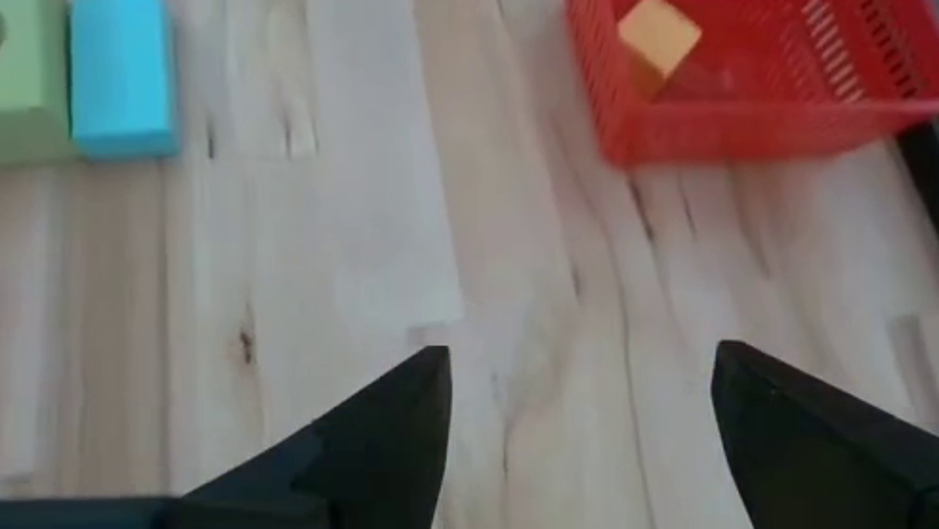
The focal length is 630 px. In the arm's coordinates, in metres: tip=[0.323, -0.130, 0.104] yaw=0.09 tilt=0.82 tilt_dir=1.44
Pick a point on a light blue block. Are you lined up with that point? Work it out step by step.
Light blue block: at (117, 73)
Spot straight below the gripper: (477, 460)
Gap right in the picture ≈ -0.131 m
Gap up in the picture ≈ 0.117 m
Picture right, in the arm's axes = (cos(yaw), sin(yaw)) = (cos(0.09), sin(0.09)) = (0.996, 0.090)
Picture up, in the arm's axes = (-sin(yaw), cos(yaw)) = (-0.090, 0.996)
Move = gap right × picture right + gap up × picture up = -0.131 × (0.996, 0.090) + 0.117 × (-0.090, 0.996) = (-0.141, 0.105) m
New position = tip + move = (0.323, -0.130) + (-0.141, 0.105) = (0.182, -0.025) m
Distance to move = √((-0.141)² + 0.105²) = 0.176 m
Lined up (within 0.02 m)? 0.176 ≥ 0.02, so no
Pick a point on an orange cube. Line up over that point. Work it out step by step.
Orange cube: at (657, 35)
Spot straight below the gripper: (477, 460)
Gap right in the picture ≈ 0.062 m
Gap up in the picture ≈ 0.161 m
Picture right, in the arm's axes = (cos(yaw), sin(yaw)) = (cos(0.09), sin(0.09)) = (0.996, 0.090)
Picture up, in the arm's axes = (-sin(yaw), cos(yaw)) = (-0.090, 0.996)
Move = gap right × picture right + gap up × picture up = 0.062 × (0.996, 0.090) + 0.161 × (-0.090, 0.996) = (0.047, 0.166) m
New position = tip + move = (0.323, -0.130) + (0.047, 0.166) = (0.370, 0.036) m
Distance to move = √(0.047² + 0.166²) = 0.173 m
Lined up already (within 0.02 m)? 0.173 ≥ 0.02, so no
